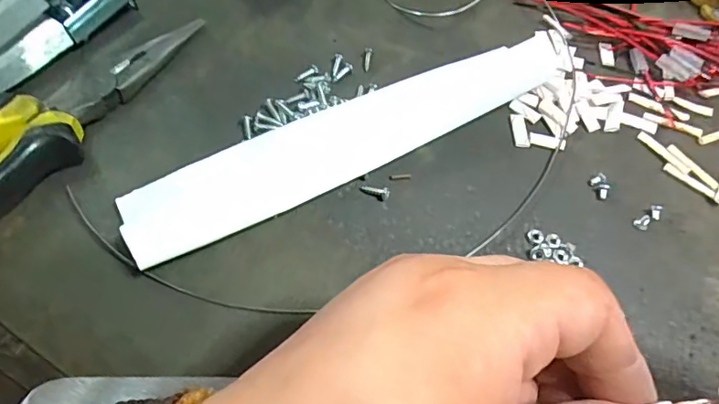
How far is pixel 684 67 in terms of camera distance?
293 millimetres

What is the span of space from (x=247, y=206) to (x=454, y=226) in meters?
0.095

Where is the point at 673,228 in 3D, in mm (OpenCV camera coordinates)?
(151, 13, 249)

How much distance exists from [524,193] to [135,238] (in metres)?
0.178

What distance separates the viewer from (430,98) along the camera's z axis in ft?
0.909

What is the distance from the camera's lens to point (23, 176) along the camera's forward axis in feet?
0.754

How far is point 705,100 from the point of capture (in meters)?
0.287

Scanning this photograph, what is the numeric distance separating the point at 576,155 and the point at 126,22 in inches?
10.30

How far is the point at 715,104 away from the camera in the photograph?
0.286m

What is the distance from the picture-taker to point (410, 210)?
9.62 inches

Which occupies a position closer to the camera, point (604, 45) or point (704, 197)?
point (704, 197)

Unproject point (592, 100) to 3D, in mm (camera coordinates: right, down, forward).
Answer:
(127, -56, 282)

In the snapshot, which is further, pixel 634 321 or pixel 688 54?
pixel 688 54

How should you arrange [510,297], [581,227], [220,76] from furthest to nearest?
[220,76], [581,227], [510,297]

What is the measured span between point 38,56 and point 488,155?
9.44 inches

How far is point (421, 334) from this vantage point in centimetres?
10.9

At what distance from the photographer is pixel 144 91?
0.271m

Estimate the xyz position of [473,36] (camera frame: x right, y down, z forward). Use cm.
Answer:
(6.9, -10.0, 31.2)

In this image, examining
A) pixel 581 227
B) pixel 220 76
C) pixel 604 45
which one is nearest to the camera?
pixel 581 227

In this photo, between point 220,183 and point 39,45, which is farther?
point 39,45

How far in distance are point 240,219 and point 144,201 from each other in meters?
0.042

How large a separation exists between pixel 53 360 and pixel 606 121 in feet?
0.935

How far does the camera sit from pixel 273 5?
31.7cm
